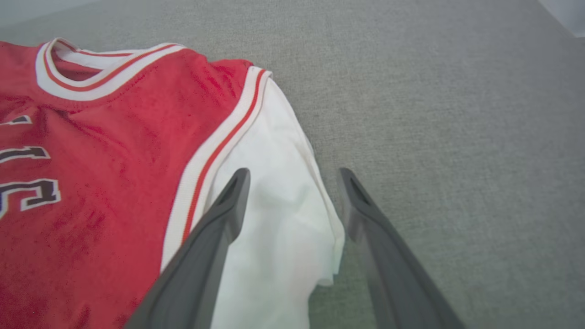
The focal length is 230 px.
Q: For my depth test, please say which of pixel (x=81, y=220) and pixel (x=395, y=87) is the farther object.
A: Pixel (x=395, y=87).
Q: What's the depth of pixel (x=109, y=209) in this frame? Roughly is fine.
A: 13 centimeters.
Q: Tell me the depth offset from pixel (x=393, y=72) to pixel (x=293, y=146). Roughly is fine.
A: -4 centimeters.
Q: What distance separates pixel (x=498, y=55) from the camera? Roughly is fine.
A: 17 centimeters.
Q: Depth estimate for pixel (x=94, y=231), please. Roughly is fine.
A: 12 centimeters.
